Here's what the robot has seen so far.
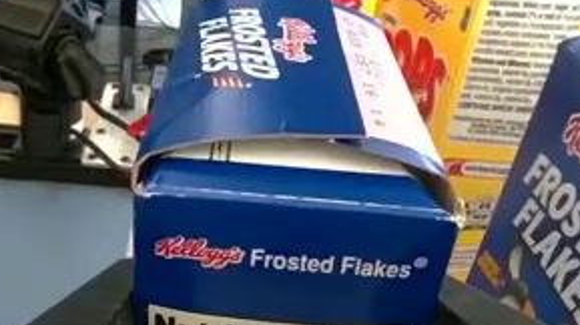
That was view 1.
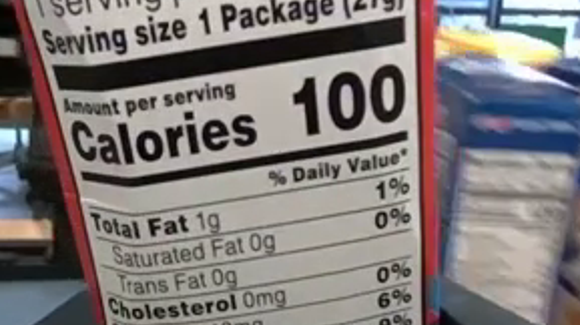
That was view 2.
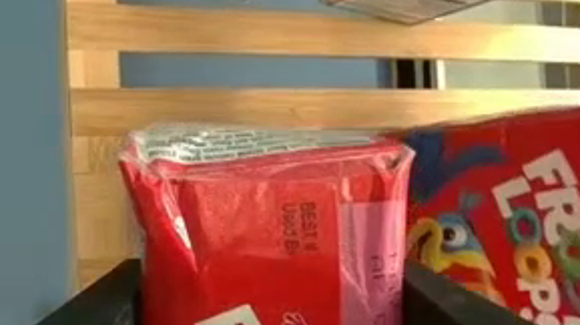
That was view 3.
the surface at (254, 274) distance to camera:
9 cm
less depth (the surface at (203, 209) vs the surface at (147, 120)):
the surface at (203, 209)
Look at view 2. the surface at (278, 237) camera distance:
7 cm
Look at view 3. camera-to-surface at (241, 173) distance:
9 cm
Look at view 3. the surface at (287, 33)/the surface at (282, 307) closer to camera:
the surface at (282, 307)
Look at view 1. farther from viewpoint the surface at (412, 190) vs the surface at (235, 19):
the surface at (235, 19)
